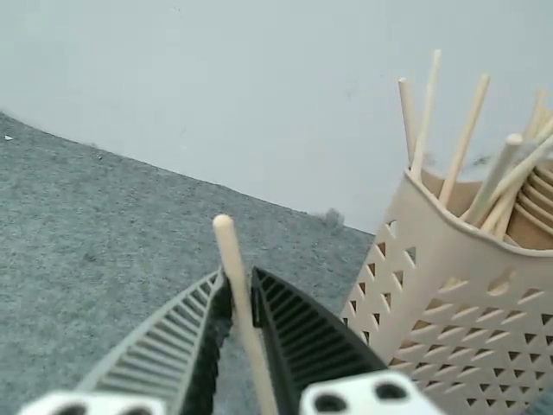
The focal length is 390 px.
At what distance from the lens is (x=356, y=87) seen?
0.42 m

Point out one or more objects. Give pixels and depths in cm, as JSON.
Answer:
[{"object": "basket wall", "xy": [449, 303], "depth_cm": 20.8}, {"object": "stick", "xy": [232, 259], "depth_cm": 12.7}]

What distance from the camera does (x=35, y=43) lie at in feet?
1.47

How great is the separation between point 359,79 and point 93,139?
1.098 feet

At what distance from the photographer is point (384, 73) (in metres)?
0.41

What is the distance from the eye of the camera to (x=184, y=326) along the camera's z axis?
0.10 metres

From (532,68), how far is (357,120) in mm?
177

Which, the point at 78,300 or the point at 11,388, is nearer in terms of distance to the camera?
the point at 11,388

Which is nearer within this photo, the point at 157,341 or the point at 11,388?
the point at 157,341

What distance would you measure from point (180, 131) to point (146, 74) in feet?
0.24

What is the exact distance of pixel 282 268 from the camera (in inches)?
14.16

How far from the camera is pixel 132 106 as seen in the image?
471mm

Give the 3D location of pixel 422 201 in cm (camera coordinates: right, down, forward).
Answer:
(7.8, -0.4, 20.7)

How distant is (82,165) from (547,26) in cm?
48.7

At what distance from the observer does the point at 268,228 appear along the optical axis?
1.350 feet

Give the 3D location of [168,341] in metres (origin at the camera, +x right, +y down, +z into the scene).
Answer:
(-0.025, 0.031, 0.092)

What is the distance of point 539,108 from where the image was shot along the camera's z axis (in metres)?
0.25

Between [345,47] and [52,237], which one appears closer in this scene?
[52,237]
